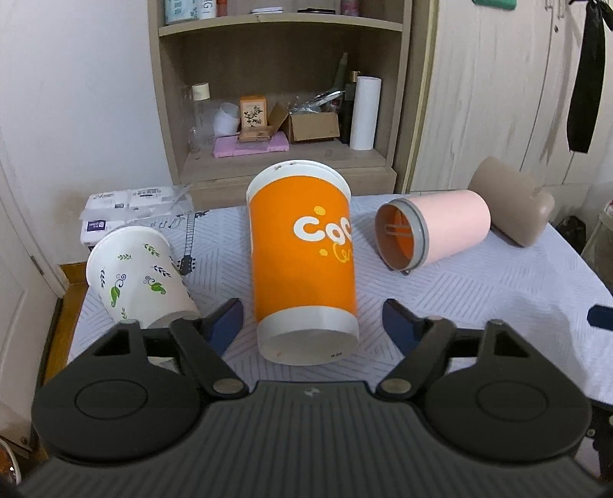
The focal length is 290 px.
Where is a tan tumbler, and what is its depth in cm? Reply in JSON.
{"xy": [509, 204], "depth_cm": 26.5}
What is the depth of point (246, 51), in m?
0.635
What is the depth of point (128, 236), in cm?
17.3
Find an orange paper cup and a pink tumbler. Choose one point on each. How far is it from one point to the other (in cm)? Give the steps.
Orange paper cup: at (304, 261), depth ≈ 16.6 cm
Pink tumbler: at (437, 229), depth ≈ 21.6 cm
Difference in the image plane ≈ 10.8 cm
Depth difference = 21.6 − 16.6 = 5.0 cm
Straight-line distance = √(difference in the image plane² + depth difference²) = √(10.8² + 5.0²) = 11.9 cm
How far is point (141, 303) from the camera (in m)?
0.145
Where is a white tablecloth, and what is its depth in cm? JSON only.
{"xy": [478, 290], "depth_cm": 22.9}
